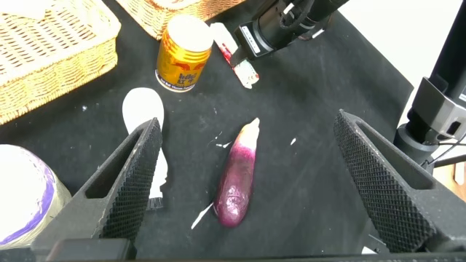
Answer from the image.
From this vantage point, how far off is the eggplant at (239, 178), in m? 0.288 metres
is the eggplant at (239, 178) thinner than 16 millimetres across no
